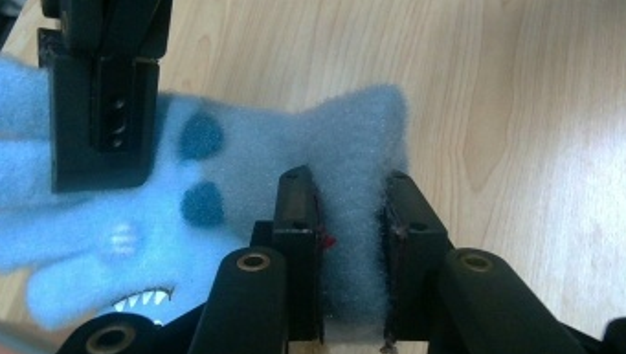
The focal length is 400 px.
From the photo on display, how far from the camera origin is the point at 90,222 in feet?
0.389

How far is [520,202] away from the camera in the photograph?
218 mm

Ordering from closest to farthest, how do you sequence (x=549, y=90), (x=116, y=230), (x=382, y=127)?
(x=382, y=127)
(x=116, y=230)
(x=549, y=90)

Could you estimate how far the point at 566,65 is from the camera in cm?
23.6

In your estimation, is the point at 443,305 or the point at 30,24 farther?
the point at 30,24

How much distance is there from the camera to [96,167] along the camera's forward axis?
0.107 meters

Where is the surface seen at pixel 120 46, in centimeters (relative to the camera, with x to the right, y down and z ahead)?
(-4.6, -3.1, 9.4)

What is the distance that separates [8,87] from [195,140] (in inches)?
1.90

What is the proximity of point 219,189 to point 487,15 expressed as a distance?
0.762 feet

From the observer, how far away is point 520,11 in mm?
256

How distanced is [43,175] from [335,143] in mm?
81

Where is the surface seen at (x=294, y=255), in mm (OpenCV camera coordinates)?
(-3, 15, 73)

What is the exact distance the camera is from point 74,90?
0.314 feet

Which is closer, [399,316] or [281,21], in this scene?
[399,316]

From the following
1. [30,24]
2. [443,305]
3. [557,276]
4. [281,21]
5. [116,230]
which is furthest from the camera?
[30,24]

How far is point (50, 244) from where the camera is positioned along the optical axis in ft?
0.377

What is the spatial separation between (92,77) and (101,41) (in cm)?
1.0

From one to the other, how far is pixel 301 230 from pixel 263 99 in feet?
0.755

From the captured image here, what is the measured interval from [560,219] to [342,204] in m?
0.172

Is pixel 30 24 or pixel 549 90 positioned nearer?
pixel 549 90

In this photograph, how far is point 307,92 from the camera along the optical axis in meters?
0.282

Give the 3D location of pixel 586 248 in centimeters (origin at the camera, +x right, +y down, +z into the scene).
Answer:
(13.8, 3.6, 20.2)

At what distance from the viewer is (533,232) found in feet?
0.692
